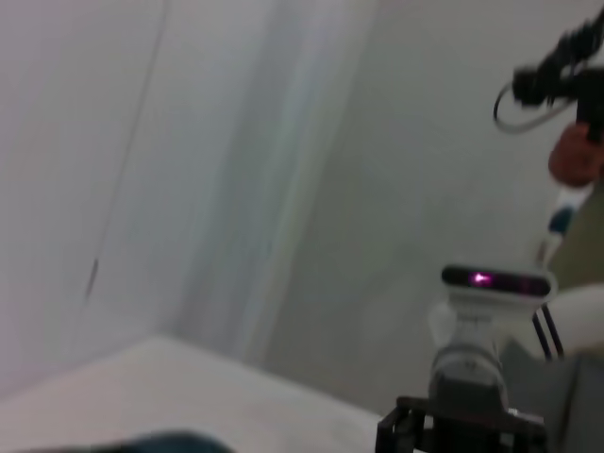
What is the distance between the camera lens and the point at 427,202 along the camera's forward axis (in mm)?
1550

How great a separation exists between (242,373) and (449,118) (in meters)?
0.953

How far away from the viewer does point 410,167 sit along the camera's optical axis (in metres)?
1.549

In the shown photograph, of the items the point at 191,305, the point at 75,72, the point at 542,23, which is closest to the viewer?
the point at 75,72

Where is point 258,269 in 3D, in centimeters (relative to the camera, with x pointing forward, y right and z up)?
(123.6, -8.0, -8.7)

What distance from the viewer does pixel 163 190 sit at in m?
0.729

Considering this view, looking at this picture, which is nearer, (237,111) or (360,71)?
(237,111)

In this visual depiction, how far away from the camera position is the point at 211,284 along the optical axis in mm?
1012

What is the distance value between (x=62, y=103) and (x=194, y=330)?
22.79 inches

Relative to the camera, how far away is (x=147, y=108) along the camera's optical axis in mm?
629

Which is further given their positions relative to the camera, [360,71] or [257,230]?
[360,71]

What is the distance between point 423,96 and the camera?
153.7cm

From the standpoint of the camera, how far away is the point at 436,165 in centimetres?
154.4

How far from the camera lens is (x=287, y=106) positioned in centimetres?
106.6

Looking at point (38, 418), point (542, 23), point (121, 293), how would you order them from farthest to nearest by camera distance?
point (542, 23) > point (121, 293) > point (38, 418)

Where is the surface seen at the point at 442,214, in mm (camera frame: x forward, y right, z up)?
(1548, 394, 38)

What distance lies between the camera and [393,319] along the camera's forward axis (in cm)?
155.5

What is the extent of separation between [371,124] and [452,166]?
24.4cm

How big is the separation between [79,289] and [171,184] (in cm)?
18.3

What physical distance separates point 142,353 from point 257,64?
0.461m

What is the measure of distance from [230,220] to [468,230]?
0.798 meters

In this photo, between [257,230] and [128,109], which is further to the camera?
[257,230]

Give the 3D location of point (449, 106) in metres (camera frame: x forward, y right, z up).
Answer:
(1.533, 0.409, 0.326)
